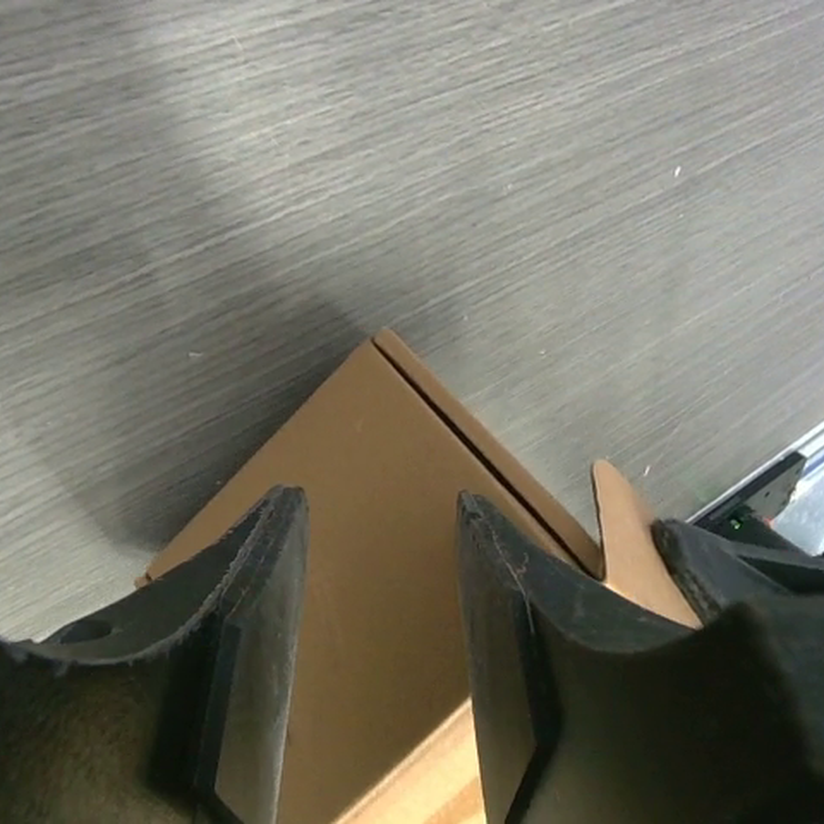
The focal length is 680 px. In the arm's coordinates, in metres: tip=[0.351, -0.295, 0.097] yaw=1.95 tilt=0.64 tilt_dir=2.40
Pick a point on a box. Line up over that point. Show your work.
Box: pixel (383, 450)
Spot straight below the gripper: (234, 349)
Offset right in the picture: about 0.019 m
Offset up in the picture: about -0.012 m
Picture right, in the arm's axes = (cos(yaw), sin(yaw)) = (cos(1.95), sin(1.95)) = (-0.370, 0.929)
Picture up, in the arm's axes = (-sin(yaw), cos(yaw)) = (-0.929, -0.370)
Move = offset right * picture right + offset up * picture up = 0.019 * (-0.370, 0.929) + (-0.012) * (-0.929, -0.370) = (0.004, 0.022) m
Target = tip + move = (0.351, -0.295) + (0.004, 0.022) = (0.355, -0.273) m
Length of the move = sqrt(0.004^2 + 0.022^2) = 0.022 m
Lined up to begin with (within 0.02 m)? 0.022 >= 0.02, so no
